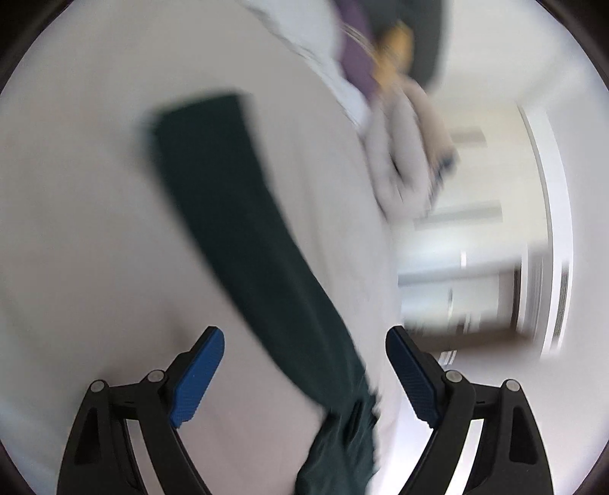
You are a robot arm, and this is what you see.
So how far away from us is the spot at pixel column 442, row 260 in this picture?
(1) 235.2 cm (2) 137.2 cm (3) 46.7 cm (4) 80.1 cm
(1)
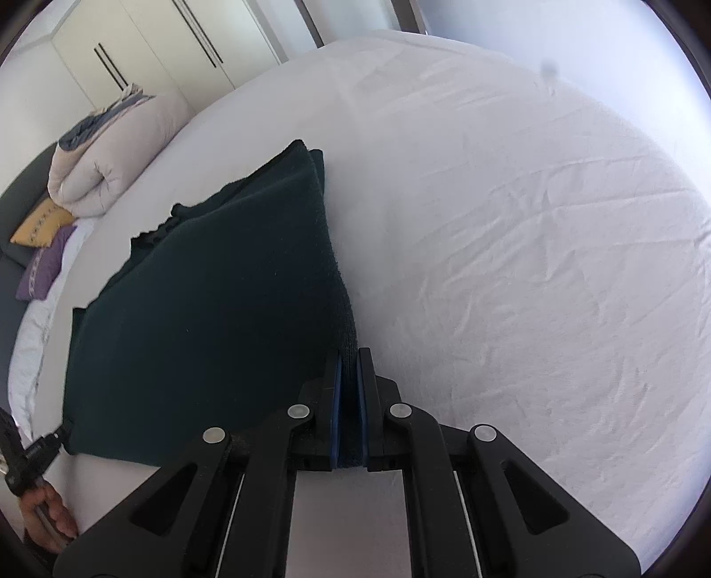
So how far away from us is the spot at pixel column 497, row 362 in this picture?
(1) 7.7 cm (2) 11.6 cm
(2)
